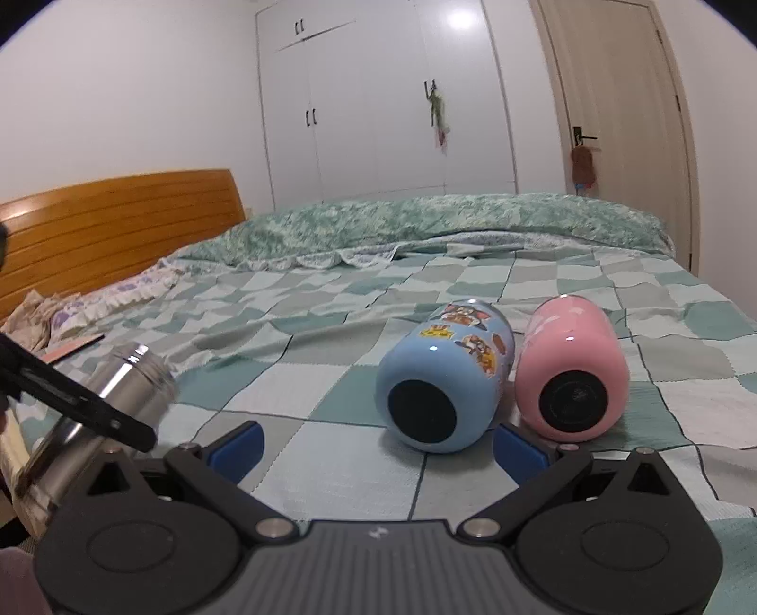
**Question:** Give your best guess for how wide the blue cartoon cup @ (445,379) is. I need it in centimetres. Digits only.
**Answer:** 7.8

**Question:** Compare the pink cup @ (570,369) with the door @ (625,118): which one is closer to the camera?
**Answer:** pink cup

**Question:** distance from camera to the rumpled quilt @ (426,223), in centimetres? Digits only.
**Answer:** 97.0

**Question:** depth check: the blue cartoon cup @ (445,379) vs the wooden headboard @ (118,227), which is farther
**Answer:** wooden headboard

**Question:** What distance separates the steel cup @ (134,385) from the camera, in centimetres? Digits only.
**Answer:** 19.5

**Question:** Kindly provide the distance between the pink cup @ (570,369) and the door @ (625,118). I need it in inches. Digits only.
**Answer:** 87.9

